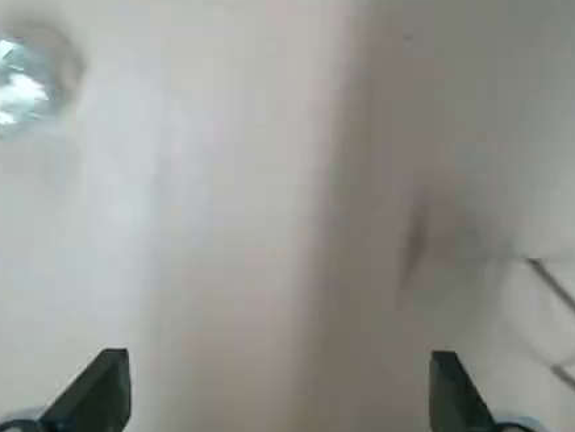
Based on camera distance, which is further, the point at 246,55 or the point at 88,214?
the point at 88,214

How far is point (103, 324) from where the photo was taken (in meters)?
0.475

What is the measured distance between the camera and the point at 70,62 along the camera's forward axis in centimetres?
40.0

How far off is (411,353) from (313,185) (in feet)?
0.605

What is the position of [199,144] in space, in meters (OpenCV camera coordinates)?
(-0.071, -0.059, 0.417)

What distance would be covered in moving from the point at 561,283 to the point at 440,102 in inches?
7.82

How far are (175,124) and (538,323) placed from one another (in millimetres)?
364

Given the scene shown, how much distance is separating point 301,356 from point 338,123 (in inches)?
8.55

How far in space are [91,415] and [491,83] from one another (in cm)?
37.2

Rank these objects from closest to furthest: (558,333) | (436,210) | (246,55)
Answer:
1. (246,55)
2. (436,210)
3. (558,333)

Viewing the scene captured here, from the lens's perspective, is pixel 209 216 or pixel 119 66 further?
pixel 209 216

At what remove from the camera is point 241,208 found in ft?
1.422

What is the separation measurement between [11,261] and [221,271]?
185 mm

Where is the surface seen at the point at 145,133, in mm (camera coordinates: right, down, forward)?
(-115, -67, 416)

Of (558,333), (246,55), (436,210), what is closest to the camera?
(246,55)

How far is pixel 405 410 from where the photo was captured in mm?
492

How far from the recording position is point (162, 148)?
1.376 feet

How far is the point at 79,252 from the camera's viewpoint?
0.452m

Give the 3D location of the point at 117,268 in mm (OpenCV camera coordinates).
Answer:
(-148, 45, 456)

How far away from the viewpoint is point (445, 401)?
120 millimetres

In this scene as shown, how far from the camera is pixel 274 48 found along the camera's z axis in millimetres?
390

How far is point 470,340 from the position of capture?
0.465 metres

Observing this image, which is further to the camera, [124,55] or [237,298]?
[237,298]
